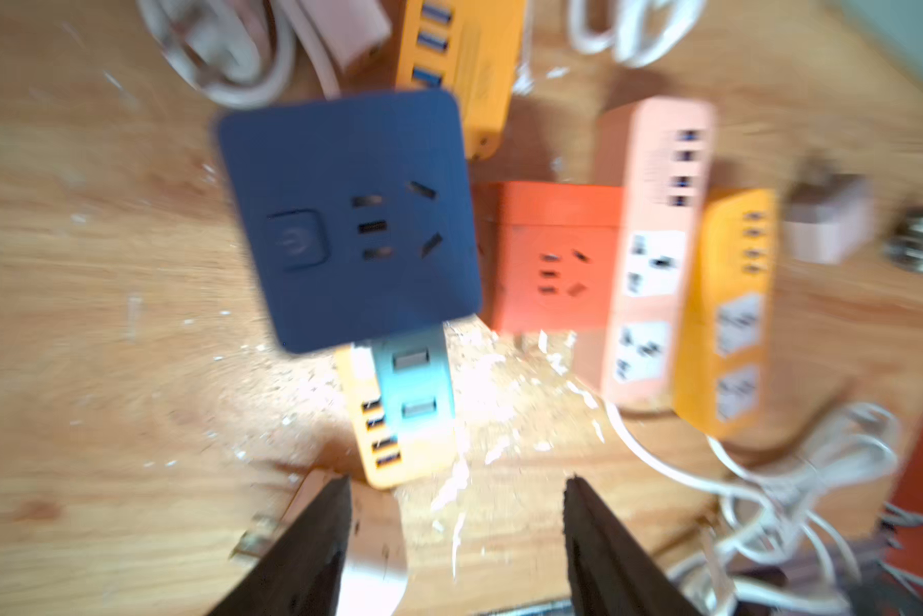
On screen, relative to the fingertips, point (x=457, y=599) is lower.
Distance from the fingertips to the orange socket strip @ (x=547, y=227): 103 millimeters.
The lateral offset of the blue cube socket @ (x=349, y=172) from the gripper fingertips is 26 millimeters to the left.
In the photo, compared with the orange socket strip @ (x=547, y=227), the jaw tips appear lower.
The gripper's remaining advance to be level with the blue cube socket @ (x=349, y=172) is 30 millimeters.
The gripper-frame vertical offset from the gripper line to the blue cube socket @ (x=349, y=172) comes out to 75 millimeters up.
